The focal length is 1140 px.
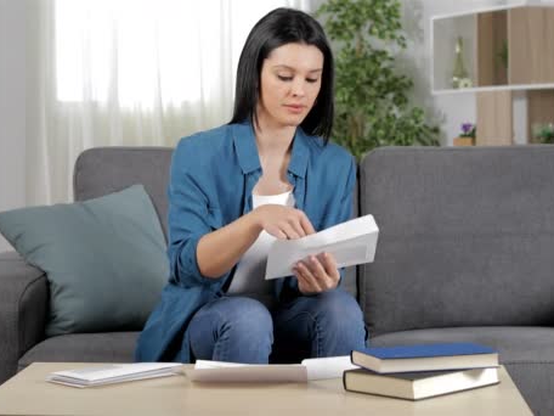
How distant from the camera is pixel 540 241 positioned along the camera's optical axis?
9.66ft

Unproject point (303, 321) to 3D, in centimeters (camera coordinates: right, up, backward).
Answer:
(5, -22, -220)

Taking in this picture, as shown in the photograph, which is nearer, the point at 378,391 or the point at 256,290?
the point at 378,391

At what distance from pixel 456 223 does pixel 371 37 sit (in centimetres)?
383

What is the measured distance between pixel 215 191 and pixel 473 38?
143 inches

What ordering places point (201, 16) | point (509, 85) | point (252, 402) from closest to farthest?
point (252, 402), point (509, 85), point (201, 16)

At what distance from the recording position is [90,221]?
291cm

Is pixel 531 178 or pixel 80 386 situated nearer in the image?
pixel 80 386

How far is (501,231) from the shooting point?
9.68 feet

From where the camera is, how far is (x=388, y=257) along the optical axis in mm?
2919

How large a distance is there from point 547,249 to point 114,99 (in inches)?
143

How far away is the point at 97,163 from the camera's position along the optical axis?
3090 mm

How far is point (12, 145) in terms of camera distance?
19.8ft

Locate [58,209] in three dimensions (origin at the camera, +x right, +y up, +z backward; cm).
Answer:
(-56, 0, -294)

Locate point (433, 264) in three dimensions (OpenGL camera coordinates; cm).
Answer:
(40, -14, -292)

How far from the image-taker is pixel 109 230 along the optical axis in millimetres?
2904

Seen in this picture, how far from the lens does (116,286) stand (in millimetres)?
2803

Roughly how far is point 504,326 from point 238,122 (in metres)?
0.93

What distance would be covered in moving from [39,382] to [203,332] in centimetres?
38

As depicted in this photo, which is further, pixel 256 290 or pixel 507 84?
pixel 507 84

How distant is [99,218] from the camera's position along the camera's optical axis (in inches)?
115

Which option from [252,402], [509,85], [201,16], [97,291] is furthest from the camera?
[201,16]

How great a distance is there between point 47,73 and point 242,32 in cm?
111
